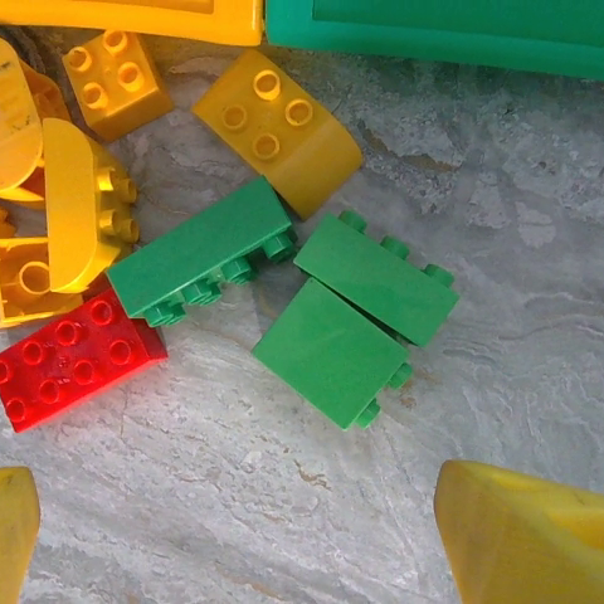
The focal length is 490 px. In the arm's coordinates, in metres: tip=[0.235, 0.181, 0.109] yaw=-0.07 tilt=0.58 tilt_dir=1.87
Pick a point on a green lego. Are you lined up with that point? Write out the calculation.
Green lego: at (212, 251)
Where the gripper would land: (295, 418)
Gap right in the picture ≈ -0.021 m
Gap up in the picture ≈ 0.060 m
Picture right, in the arm's axes = (cos(yaw), sin(yaw)) = (cos(-0.07), sin(-0.07)) = (0.998, -0.070)
Picture up, in the arm's axes = (-sin(yaw), cos(yaw)) = (0.070, 0.998)
Move = gap right × picture right + gap up × picture up = -0.021 × (0.998, -0.070) + 0.060 × (0.070, 0.998) = (-0.017, 0.061) m
Goal = tip + move = (0.235, 0.181) + (-0.017, 0.061) = (0.218, 0.242) m
Length of the move = √((-0.017)² + 0.061²) = 0.063 m
Lined up (within 0.02 m)? 0.063 ≥ 0.02, so no
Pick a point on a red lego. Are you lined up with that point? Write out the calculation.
Red lego: at (95, 346)
Where the gripper would land: (295, 418)
Gap right in the picture ≈ -0.072 m
Gap up in the picture ≈ 0.029 m
Picture right, in the arm's axes = (cos(yaw), sin(yaw)) = (cos(-0.07), sin(-0.07)) = (0.998, -0.070)
Picture up, in the arm's axes = (-sin(yaw), cos(yaw)) = (0.070, 0.998)
Move = gap right × picture right + gap up × picture up = -0.072 × (0.998, -0.070) + 0.029 × (0.070, 0.998) = (-0.070, 0.034) m
Goal = tip + move = (0.235, 0.181) + (-0.070, 0.034) = (0.165, 0.215) m
Length of the move = √((-0.070)² + 0.034²) = 0.078 m
Lined up (within 0.02 m)? 0.078 ≥ 0.02, so no
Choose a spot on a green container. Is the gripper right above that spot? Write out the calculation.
Green container: at (578, 38)
Where the gripper would land: (295, 418)
Gap right in the picture ≈ 0.088 m
Gap up in the picture ≈ 0.111 m
Picture right, in the arm's axes = (cos(yaw), sin(yaw)) = (cos(-0.07), sin(-0.07)) = (0.998, -0.070)
Picture up, in the arm's axes = (-sin(yaw), cos(yaw)) = (0.070, 0.998)
Move = gap right × picture right + gap up × picture up = 0.088 × (0.998, -0.070) + 0.111 × (0.070, 0.998) = (0.096, 0.105) m
Goal = tip + move = (0.235, 0.181) + (0.096, 0.105) = (0.331, 0.286) m
Length of the move = √(0.096² + 0.105²) = 0.142 m
Lined up (within 0.02 m)? 0.142 ≥ 0.02, so no
